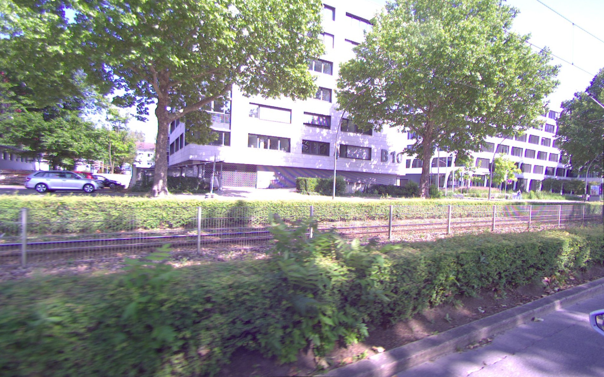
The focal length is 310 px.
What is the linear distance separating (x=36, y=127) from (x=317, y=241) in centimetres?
4075

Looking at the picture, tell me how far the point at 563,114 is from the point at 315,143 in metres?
54.0

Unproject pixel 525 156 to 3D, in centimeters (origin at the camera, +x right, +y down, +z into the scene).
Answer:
(5477, -814, 7664)

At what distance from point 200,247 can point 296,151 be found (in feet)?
102

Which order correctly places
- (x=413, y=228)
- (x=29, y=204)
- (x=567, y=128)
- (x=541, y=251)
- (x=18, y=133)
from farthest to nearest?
(x=567, y=128) > (x=18, y=133) > (x=413, y=228) > (x=29, y=204) > (x=541, y=251)

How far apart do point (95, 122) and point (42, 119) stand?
254 inches

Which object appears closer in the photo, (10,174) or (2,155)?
(10,174)

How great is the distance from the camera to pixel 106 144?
43797mm

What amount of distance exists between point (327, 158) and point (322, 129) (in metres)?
3.53

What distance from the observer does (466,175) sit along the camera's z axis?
59.4 meters

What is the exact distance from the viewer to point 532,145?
255 feet

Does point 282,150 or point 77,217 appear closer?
point 77,217

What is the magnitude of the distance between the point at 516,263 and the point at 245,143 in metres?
32.0

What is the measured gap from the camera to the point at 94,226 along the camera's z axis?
7.73 metres

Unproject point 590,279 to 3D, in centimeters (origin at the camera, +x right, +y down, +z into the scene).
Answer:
(480, 143, 519)

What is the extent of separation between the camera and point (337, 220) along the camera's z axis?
11585 millimetres

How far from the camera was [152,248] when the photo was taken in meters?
6.39

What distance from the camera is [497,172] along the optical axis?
173 feet

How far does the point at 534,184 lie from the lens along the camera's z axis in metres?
62.7

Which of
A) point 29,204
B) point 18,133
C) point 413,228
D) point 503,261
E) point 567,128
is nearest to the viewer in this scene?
point 503,261

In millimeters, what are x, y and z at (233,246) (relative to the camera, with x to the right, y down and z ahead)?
(-1573, 1183, 6843)

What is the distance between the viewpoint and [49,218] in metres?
7.32

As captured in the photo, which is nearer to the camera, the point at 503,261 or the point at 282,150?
the point at 503,261
